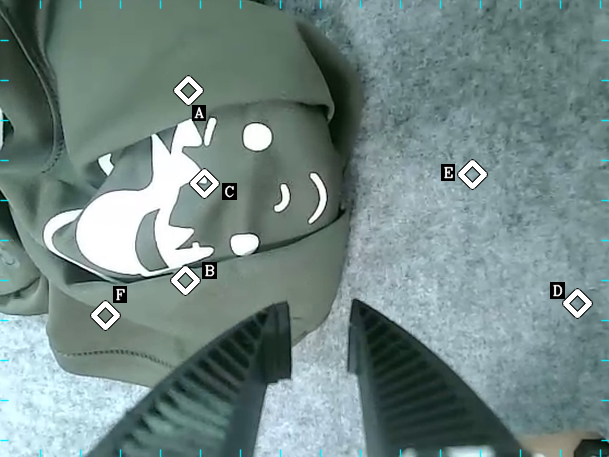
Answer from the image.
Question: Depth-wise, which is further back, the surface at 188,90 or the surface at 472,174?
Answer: the surface at 472,174

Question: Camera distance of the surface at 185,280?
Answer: 191 millimetres

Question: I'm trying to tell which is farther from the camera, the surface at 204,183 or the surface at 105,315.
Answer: the surface at 105,315

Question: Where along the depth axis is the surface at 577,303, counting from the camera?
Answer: 213 millimetres

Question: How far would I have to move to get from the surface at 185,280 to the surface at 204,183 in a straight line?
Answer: 41 millimetres

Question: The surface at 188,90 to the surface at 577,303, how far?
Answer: 183 millimetres

